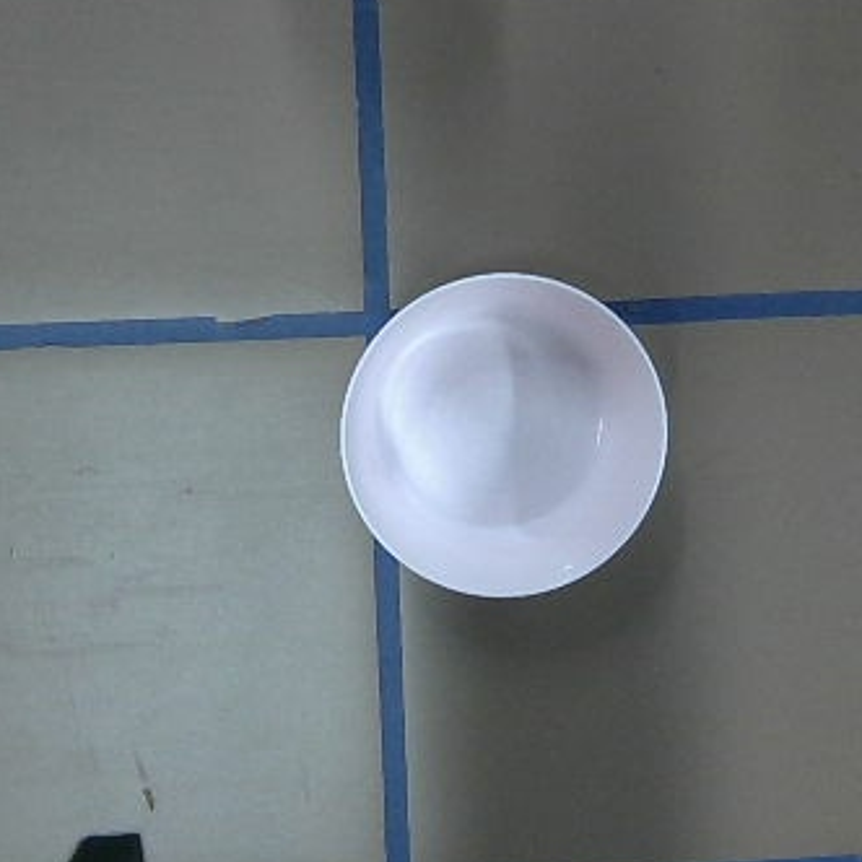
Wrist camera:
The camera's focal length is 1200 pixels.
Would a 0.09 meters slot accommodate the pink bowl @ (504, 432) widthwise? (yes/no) No
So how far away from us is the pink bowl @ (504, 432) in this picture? 47.6 centimeters
